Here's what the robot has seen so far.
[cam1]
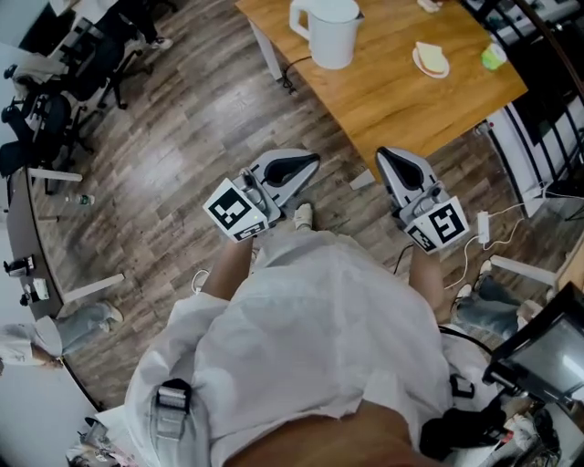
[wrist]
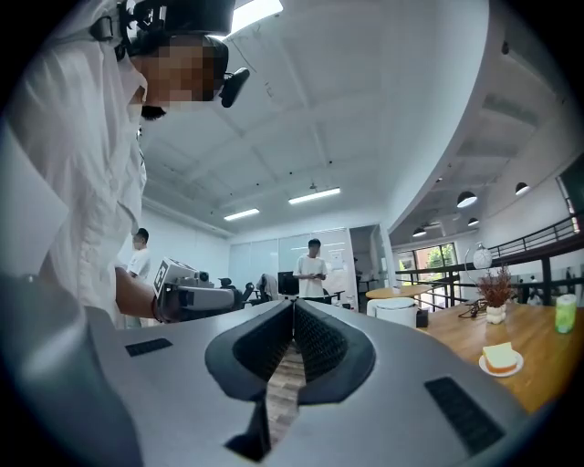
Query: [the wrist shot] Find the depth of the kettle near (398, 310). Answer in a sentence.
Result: It's about 1.1 feet away.
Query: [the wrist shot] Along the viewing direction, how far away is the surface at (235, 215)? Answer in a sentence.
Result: The surface at (235, 215) sits about 12.4 feet away.
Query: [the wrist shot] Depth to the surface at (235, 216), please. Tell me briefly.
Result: Roughly 12.5 feet from the viewpoint.
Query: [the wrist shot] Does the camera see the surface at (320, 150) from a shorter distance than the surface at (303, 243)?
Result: Yes
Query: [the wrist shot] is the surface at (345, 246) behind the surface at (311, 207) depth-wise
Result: No
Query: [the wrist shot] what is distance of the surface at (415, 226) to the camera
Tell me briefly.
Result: 16.0 feet.
